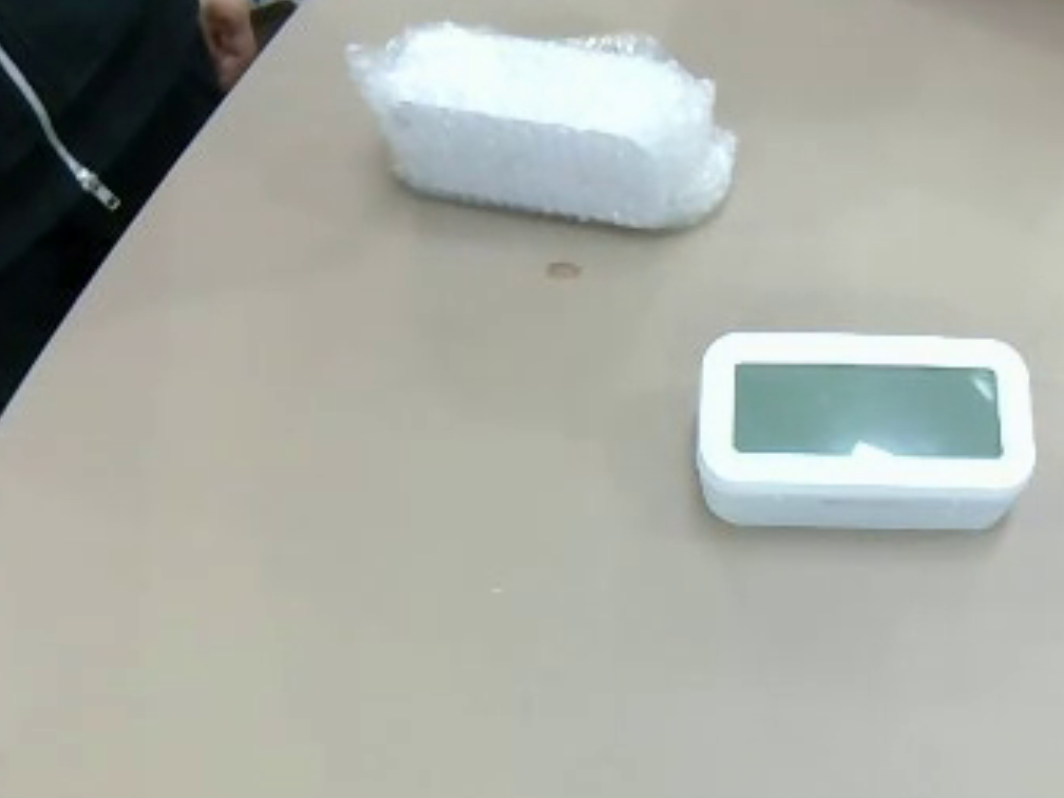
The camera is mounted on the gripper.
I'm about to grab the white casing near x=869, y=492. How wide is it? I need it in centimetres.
7.8 centimeters
